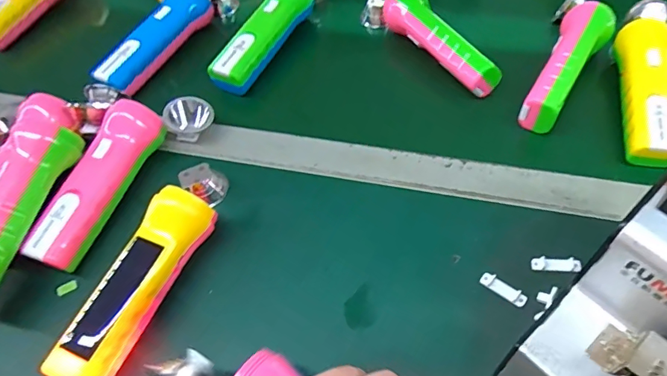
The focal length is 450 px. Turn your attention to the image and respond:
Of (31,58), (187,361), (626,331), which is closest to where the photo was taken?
(626,331)

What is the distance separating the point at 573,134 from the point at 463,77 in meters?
0.13

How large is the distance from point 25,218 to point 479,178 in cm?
37.8

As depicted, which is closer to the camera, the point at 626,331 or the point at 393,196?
the point at 626,331

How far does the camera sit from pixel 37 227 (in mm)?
386

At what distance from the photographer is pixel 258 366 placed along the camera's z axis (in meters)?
0.29

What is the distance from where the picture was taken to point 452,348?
1.070 ft

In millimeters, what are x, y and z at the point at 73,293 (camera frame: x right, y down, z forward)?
(-215, 88, 393)

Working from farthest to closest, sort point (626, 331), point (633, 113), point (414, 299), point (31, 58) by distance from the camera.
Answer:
point (31, 58)
point (633, 113)
point (414, 299)
point (626, 331)

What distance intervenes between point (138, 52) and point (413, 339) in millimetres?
404

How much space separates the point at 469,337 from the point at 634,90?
0.28 m

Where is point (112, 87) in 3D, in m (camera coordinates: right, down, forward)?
(-0.216, -0.098, 0.477)

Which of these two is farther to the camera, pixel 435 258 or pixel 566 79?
pixel 566 79

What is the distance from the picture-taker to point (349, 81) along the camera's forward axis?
0.77 metres

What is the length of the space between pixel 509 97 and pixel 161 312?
1.299 feet

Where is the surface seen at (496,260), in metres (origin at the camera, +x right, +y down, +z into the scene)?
(0.134, 0.059, 0.356)

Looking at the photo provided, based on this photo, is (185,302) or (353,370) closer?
(353,370)

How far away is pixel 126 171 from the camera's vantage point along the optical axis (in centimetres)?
42.5

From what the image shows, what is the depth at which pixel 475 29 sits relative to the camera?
68.4cm

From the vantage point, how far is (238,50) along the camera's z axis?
0.49 meters

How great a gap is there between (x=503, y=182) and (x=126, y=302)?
32.3 cm

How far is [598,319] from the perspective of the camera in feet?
0.80

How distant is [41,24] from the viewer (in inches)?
23.43
